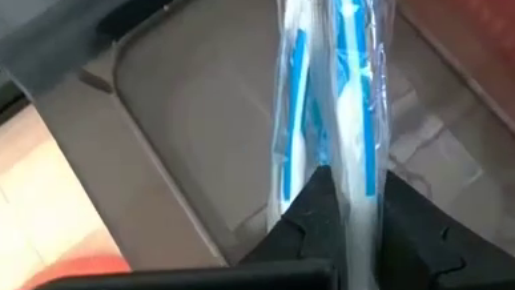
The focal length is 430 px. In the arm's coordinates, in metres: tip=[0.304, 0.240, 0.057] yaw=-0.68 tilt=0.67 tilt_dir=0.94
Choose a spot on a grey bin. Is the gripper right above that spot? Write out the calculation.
Grey bin: at (193, 116)
Going straight down, the gripper lands at: (348, 205)
Error right in the image ≈ -0.064 m
Error up in the image ≈ 0.037 m
Image right, in the arm's axes = (cos(yaw), sin(yaw)) = (cos(-0.68), sin(-0.68)) = (0.778, -0.629)
Image up, in the arm's axes = (-sin(yaw), cos(yaw)) = (0.629, 0.778)
Move = error right · image right + error up · image up = -0.064 · (0.778, -0.629) + 0.037 · (0.629, 0.778) = (-0.027, 0.069) m
Goal = tip + move = (0.304, 0.240) + (-0.027, 0.069) = (0.277, 0.309) m
Length of the move = √((-0.027)² + 0.069²) = 0.074 m
Lined up (within 0.02 m)? 0.074 ≥ 0.02, so no
